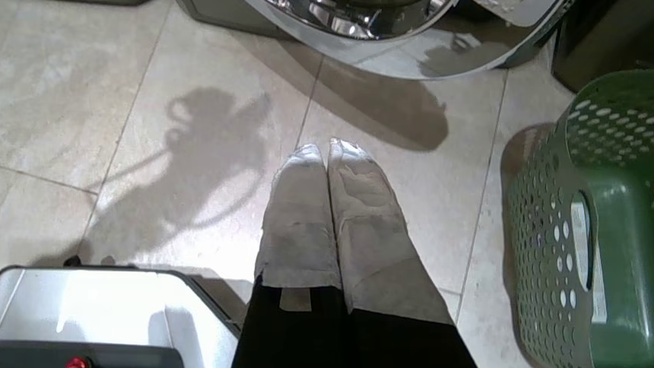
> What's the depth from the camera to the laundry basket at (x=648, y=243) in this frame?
Approximately 33.9 in.
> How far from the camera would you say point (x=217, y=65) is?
Depth: 38.8 in.
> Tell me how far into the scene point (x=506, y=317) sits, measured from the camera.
Roughly 33.5 in.
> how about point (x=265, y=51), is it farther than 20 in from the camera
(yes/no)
Yes
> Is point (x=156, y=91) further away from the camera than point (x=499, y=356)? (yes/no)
Yes
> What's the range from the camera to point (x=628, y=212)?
34.9 in or so.
